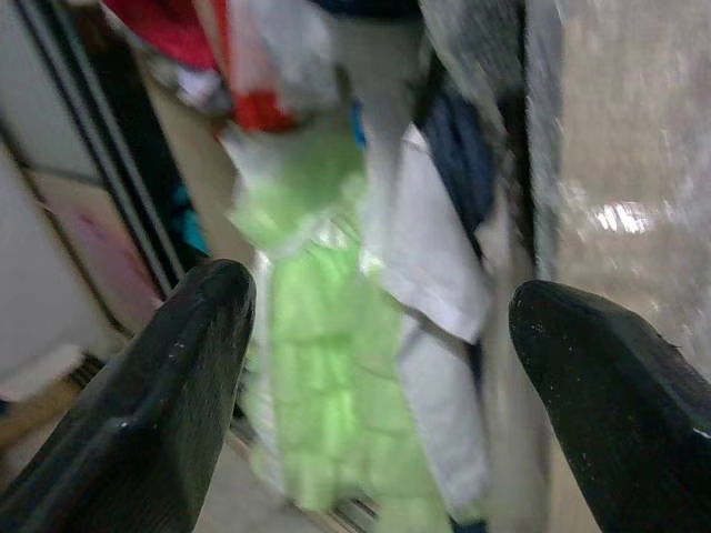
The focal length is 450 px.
Prompt: depth of pixel (409,494)
(Unit: cm) Say it as you would aloud.
Response: sixty centimetres

Prompt: depth of pixel (619,441)
(Unit: cm) Say it as you would aloud.
Response: seven centimetres

Prompt: depth of pixel (283,482)
(Unit: cm) Say it as you would aloud.
Response: eighty centimetres

Prompt: depth of pixel (362,267)
(Unit: cm) Say it as you would aloud.
Response: fifty-seven centimetres

Prompt: depth of pixel (448,144)
(Unit: cm) Say it as you would aloud.
Response: forty-two centimetres

